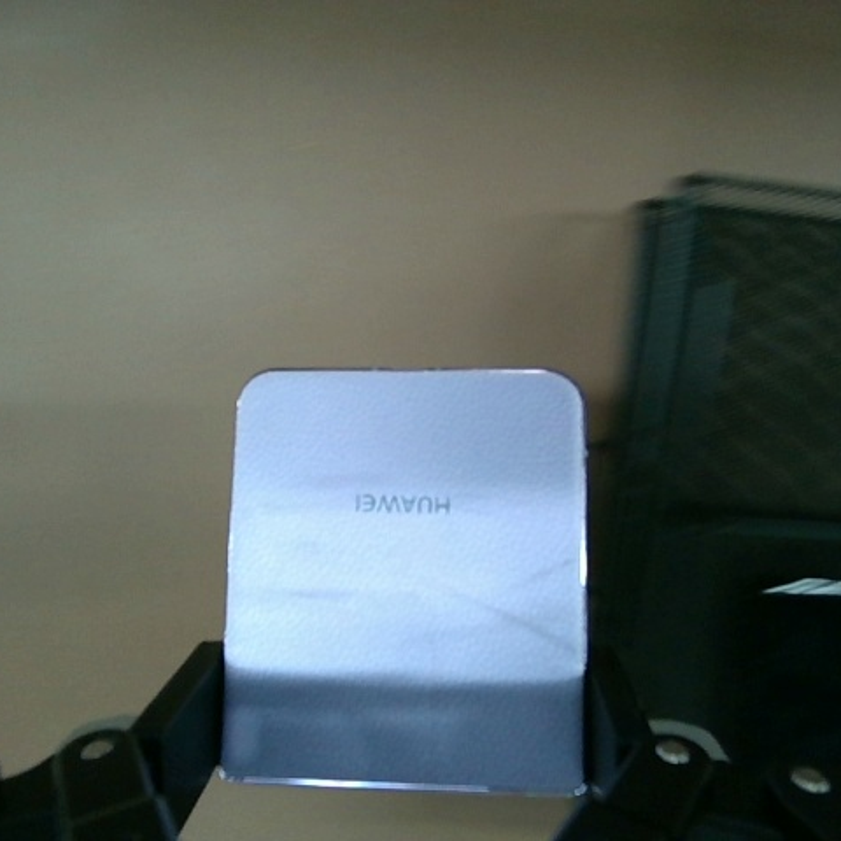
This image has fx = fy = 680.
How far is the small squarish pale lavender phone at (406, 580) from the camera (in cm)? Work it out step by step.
Actual span ≈ 8.8 cm
Edge pixels: (401, 788), (413, 371)
Span in the image = √((413 - 401)² + (788 - 371)²) = 417 px
Distance from the camera = focal length × actual span / span in the image = 680 × 8.8 / 417 = 14.4 cm
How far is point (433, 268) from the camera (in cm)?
37.2
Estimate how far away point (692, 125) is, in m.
0.366
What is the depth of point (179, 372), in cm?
37.5
